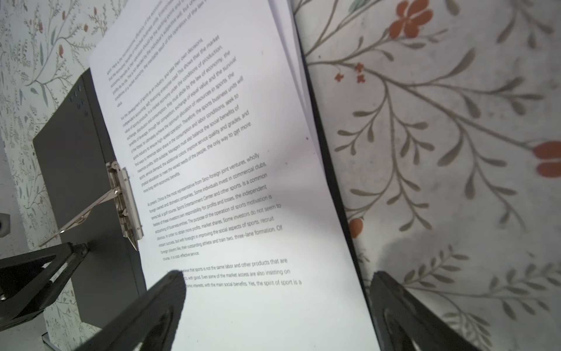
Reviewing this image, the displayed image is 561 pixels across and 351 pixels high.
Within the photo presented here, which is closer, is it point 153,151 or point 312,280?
point 312,280

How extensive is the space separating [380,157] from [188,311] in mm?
212

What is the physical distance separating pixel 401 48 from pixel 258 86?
0.077 metres

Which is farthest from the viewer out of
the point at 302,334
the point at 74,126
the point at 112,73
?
the point at 74,126

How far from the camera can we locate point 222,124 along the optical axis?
14.0 cm

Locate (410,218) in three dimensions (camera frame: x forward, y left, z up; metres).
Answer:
(0.093, -0.063, -0.021)

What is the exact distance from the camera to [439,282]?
91 mm

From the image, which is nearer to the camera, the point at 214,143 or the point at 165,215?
the point at 214,143

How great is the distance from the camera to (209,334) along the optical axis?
0.580 feet

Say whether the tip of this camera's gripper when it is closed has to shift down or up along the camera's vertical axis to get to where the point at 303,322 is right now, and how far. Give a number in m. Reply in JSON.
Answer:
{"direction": "down", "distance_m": 0.043}

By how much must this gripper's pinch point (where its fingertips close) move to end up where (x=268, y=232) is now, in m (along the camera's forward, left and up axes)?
(0.038, 0.006, 0.012)

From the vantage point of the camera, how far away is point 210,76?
0.141m

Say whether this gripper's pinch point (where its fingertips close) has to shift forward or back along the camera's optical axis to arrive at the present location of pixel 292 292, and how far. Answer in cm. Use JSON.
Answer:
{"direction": "forward", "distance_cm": 3.5}

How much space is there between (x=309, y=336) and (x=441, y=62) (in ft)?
0.520

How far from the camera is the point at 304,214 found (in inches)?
4.68

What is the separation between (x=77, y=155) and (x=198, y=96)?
24.6 centimetres

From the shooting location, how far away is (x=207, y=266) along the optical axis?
0.546 feet

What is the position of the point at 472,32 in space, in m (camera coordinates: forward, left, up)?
(0.076, -0.076, 0.051)

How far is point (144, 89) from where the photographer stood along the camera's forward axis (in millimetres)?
179

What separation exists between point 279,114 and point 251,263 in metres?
0.101

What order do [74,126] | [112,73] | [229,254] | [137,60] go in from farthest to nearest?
[74,126]
[112,73]
[137,60]
[229,254]

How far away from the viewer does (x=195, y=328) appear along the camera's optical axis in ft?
0.609

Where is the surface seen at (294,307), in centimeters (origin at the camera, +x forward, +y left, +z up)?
(13.0, -1.1, -8.5)

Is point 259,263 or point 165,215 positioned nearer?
point 259,263

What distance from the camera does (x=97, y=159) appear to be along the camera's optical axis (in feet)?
0.783

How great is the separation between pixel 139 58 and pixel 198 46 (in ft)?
0.257

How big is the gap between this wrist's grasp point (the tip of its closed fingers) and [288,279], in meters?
0.040
